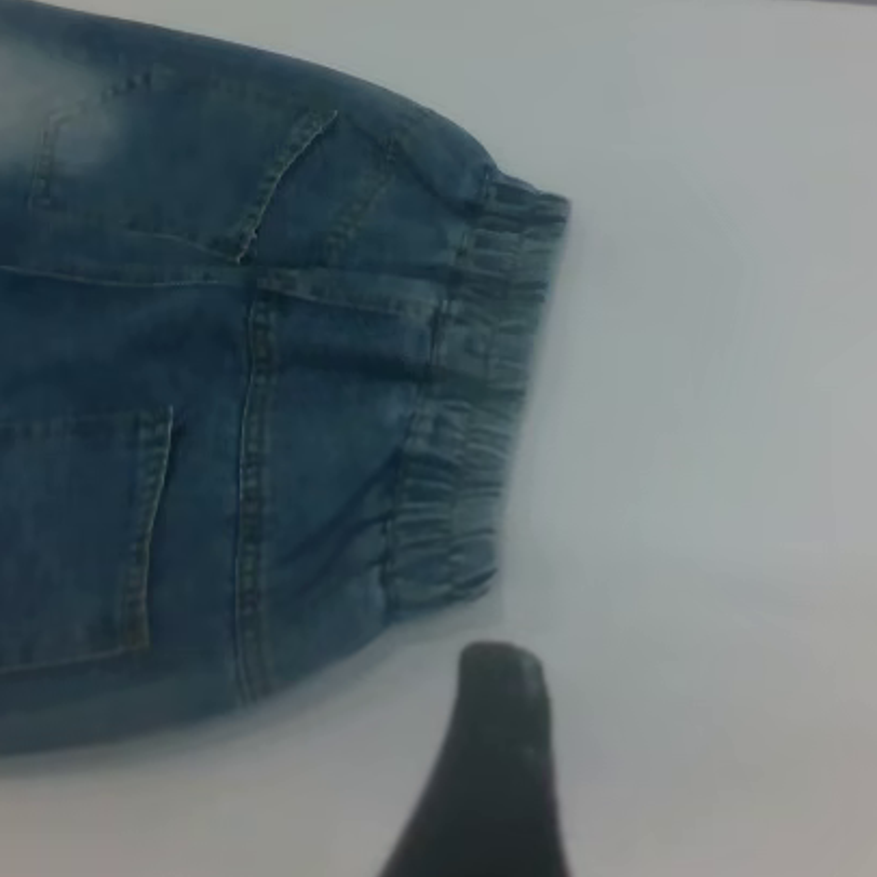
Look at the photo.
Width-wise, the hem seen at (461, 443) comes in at 1.6 inches.
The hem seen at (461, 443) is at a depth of 20.7 inches.
